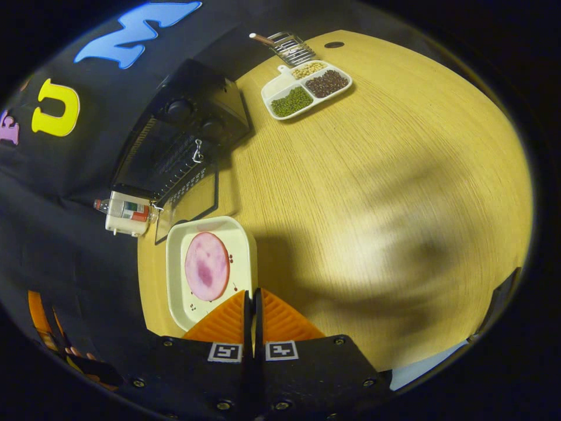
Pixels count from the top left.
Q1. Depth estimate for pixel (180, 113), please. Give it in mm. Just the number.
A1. 205

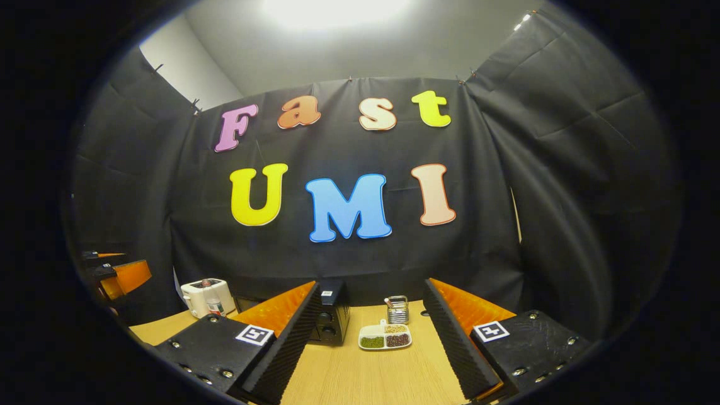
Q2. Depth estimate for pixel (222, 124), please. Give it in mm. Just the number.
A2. 856

